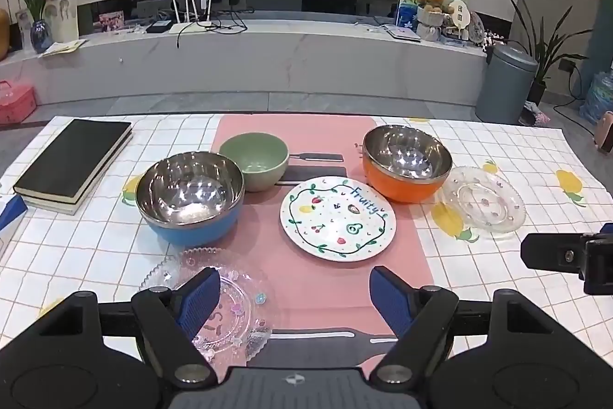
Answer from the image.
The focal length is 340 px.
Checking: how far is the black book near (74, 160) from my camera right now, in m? approx. 0.483 m
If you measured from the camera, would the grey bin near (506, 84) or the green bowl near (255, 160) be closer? the green bowl
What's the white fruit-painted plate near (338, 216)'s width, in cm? approx. 15.2 cm
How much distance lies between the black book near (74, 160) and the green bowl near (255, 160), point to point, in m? approx. 0.306 m
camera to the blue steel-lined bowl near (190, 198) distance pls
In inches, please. approx. 16.3 in
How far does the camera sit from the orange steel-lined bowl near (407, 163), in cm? approx. 49.0 cm
